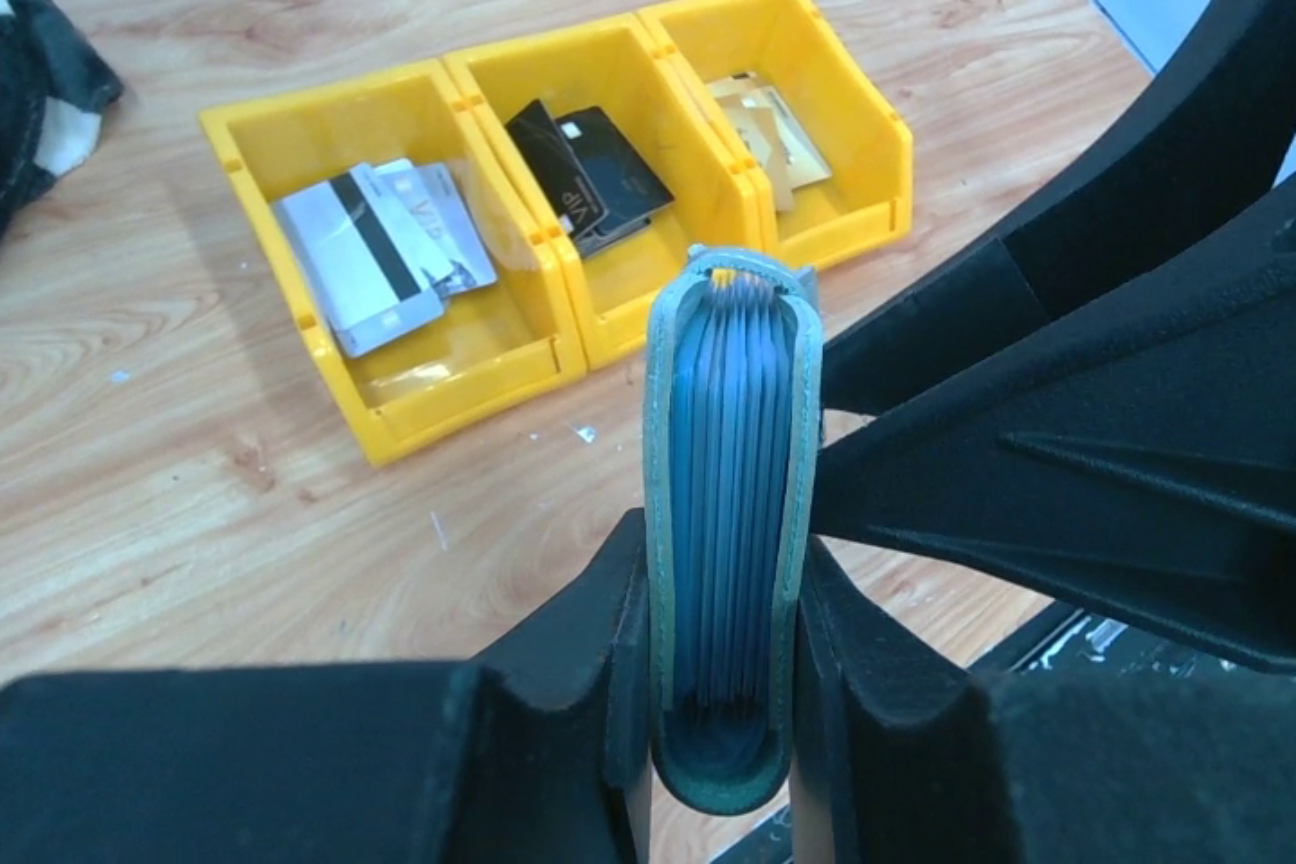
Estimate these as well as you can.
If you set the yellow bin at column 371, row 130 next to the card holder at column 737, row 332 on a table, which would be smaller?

the card holder

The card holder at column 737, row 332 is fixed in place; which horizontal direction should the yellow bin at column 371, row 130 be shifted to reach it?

right

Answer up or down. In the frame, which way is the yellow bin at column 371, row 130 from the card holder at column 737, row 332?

up

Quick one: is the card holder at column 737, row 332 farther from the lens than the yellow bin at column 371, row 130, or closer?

closer

